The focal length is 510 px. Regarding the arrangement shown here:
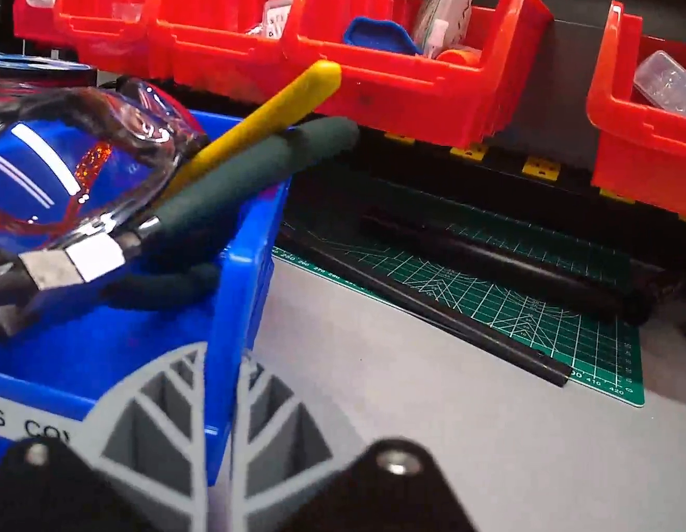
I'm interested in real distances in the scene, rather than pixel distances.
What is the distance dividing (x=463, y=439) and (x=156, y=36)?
0.851 feet

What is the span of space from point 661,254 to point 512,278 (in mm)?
176

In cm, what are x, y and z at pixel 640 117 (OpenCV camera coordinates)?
(11.0, -5.2, 18.8)

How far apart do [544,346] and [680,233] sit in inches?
8.96

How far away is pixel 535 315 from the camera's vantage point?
0.952ft

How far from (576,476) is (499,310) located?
11.8 centimetres

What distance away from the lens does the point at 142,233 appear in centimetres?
11.3

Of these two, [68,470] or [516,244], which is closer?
[68,470]

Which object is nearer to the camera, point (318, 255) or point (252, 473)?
point (252, 473)

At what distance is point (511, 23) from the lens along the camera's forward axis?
201 millimetres

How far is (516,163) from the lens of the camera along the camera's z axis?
1.518ft

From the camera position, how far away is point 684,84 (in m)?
0.211

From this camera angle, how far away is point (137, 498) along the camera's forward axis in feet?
0.221

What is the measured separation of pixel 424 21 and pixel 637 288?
21.3 centimetres

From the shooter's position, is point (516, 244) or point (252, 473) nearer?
point (252, 473)

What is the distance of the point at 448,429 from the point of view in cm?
18.7

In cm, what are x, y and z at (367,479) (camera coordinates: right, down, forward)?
(0.4, 3.1, 7.6)

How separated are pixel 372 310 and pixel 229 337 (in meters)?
0.154

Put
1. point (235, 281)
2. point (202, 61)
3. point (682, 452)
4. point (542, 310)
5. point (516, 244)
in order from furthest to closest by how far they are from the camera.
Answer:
1. point (516, 244)
2. point (542, 310)
3. point (202, 61)
4. point (682, 452)
5. point (235, 281)

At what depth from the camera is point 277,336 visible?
21.4 centimetres

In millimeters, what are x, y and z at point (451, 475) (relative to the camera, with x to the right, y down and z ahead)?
(35, 65, 166)

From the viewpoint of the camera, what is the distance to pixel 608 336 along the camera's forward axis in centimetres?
28.6

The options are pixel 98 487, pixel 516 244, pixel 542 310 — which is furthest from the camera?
pixel 516 244
